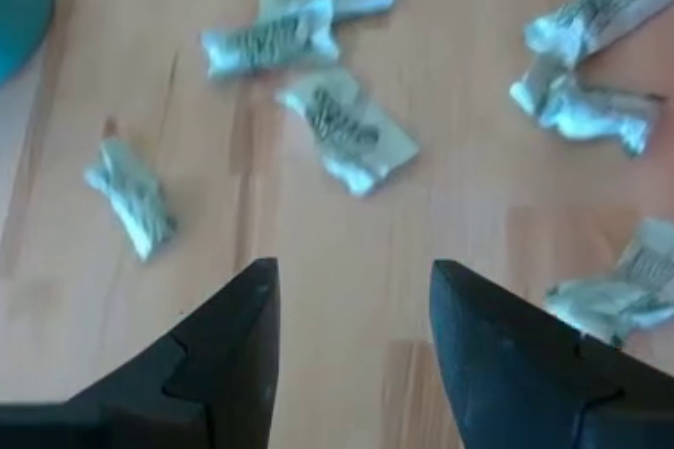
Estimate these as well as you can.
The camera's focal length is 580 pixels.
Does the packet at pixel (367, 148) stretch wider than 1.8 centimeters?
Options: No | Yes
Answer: Yes
